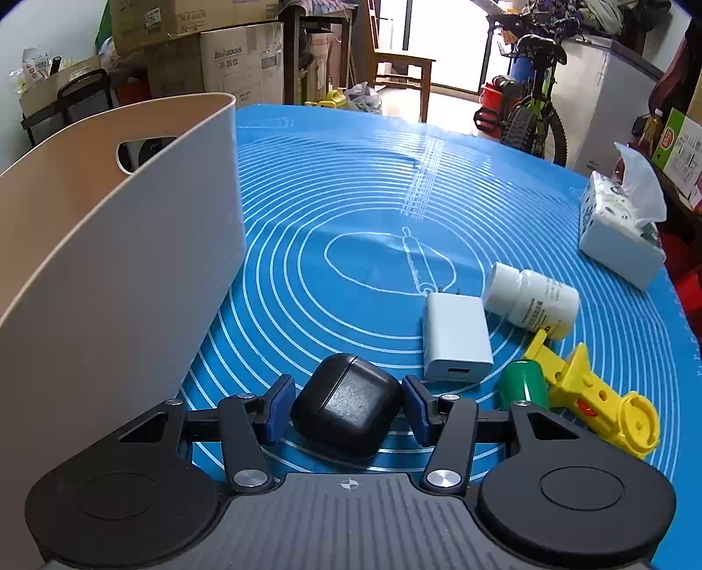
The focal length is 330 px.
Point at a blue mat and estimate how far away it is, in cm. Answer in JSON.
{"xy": [351, 184], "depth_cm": 29.4}
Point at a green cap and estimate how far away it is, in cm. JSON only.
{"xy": [524, 386], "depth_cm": 14.3}
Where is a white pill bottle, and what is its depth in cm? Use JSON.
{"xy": [531, 303], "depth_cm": 16.9}
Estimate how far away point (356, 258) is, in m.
0.228
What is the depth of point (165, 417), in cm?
7.8
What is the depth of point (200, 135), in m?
0.112
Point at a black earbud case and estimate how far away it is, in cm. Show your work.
Position in the image: (346, 408)
Edges: (305, 383), (389, 427)
Span in pixels = sqrt((389 - 305)**2 + (427 - 383)**2) = 95 px
Real span ~ 3.7 cm
Distance from the camera = focal length * real span / span in pixels = 330 * 3.7 / 95 = 12.9 cm
